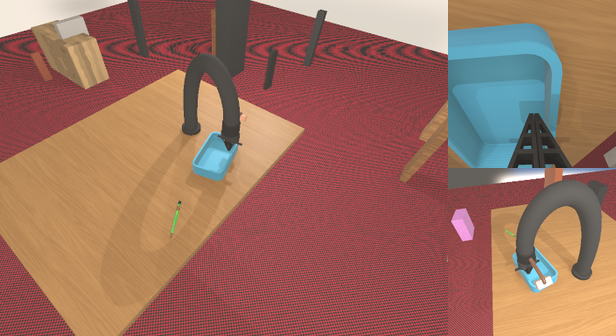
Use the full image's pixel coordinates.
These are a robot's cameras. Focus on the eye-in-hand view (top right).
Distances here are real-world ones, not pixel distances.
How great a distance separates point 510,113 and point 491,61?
0.297 ft

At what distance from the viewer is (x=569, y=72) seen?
14.8 cm

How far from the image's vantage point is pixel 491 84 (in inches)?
5.95

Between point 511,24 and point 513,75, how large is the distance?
0.055m

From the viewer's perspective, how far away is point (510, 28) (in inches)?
4.02

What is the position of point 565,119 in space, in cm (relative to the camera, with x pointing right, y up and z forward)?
(5.4, -5.8, 20.6)

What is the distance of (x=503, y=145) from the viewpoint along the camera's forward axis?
242 mm

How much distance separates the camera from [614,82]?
160 mm

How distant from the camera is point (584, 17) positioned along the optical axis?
112 millimetres

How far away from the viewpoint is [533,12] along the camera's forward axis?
0.353 ft

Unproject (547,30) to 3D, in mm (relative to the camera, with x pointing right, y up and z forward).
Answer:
(14, 50, 117)

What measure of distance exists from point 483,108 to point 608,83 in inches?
6.73

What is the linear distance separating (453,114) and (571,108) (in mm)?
163

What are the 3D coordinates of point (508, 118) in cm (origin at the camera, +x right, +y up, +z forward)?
(-3.7, -5.4, 19.4)

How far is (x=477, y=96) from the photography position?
163 mm

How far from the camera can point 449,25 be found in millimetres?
111

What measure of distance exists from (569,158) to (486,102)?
0.842ft
